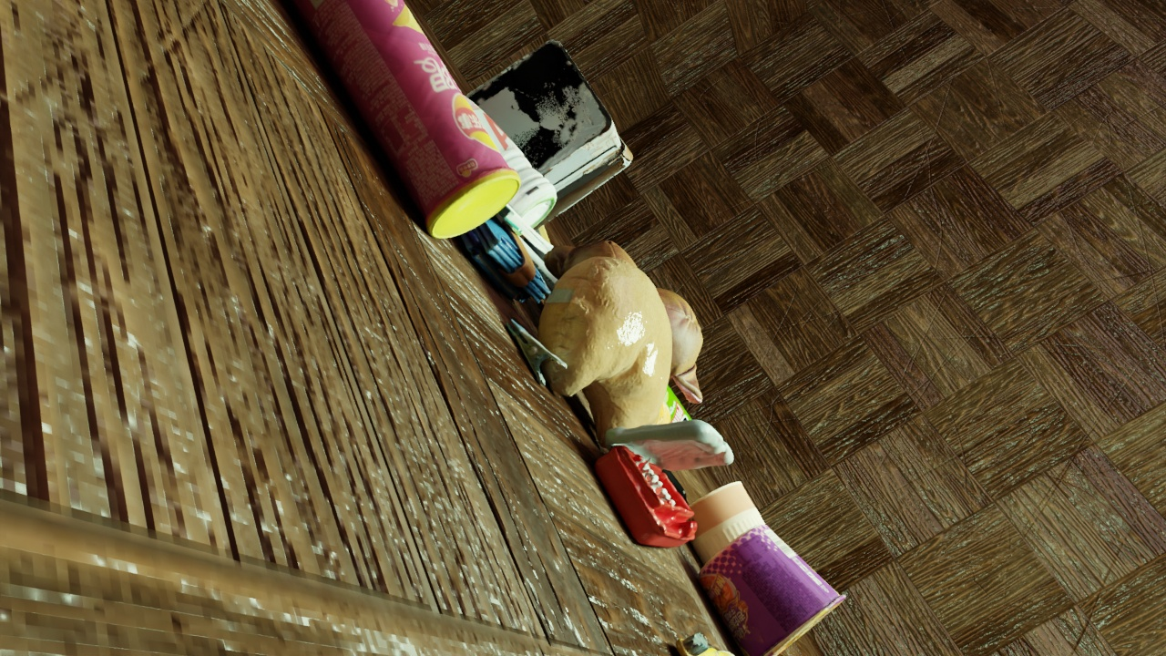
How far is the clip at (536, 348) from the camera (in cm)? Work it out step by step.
Endpoints: (512, 318), (559, 365)
Actual span ≈ 5.0 cm
Span in pixels = √((559 - 512)² + (365 - 318)²) = 66 px
Focal length ≈ 840 px
Distance from the camera = focal length × actual span / span in pixels = 840 × 5.0 / 66 = 63.6 cm
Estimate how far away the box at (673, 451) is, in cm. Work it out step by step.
Endpoints: (595, 462), (732, 462)
Actual span ≈ 11.2 cm
Span in pixels = 732 - 595 = 137 px
Distance from the camera = focal length × actual span / span in pixels = 840 × 11.2 / 137 = 68.7 cm
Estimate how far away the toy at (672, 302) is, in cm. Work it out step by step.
Endpoints: (548, 252), (702, 399)
Actual span ≈ 21.8 cm
Span in pixels = √((702 - 548)² + (399 - 252)²) = 213 px
Distance from the camera = focal length × actual span / span in pixels = 840 × 21.8 / 213 = 86.0 cm
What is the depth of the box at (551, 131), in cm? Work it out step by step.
Endpoints: (509, 66), (592, 192)
Actual span ≈ 17.3 cm
Span in pixels = √((592 - 509)² + (192 - 66)²) = 151 px
Distance from the camera = focal length × actual span / span in pixels = 840 × 17.3 / 151 = 96.2 cm
